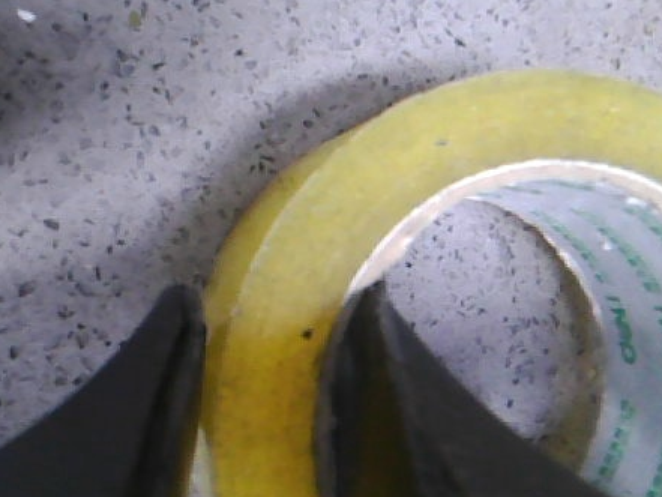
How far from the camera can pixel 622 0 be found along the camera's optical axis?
190 mm

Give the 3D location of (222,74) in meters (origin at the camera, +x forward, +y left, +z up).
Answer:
(0.151, 0.023, 0.037)

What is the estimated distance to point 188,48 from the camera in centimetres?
14.9

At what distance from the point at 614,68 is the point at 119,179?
0.13 metres

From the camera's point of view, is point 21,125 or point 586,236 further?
point 586,236

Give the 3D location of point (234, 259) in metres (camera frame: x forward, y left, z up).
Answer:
(0.136, 0.018, -0.002)

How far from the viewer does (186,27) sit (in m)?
0.15

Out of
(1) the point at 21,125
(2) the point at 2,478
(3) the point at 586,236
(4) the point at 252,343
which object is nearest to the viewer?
(2) the point at 2,478

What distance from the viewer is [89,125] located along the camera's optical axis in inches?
5.58

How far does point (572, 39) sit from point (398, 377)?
12.8 cm

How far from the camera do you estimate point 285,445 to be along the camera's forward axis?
0.11 metres

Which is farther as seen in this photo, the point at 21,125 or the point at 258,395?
the point at 21,125

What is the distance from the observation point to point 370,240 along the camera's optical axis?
109 mm

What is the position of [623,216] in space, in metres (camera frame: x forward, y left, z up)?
(0.140, -0.054, 0.006)

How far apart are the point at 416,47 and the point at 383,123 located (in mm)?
66

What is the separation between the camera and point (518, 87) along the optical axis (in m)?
0.11

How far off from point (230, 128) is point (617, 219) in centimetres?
7.8

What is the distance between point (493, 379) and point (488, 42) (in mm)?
79

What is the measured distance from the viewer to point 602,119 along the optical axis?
119 mm

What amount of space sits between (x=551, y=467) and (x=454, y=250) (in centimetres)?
9.7

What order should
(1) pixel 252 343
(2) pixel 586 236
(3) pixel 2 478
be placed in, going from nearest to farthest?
(3) pixel 2 478 → (1) pixel 252 343 → (2) pixel 586 236

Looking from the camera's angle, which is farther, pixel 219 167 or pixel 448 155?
pixel 219 167

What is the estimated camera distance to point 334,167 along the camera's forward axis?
108 millimetres
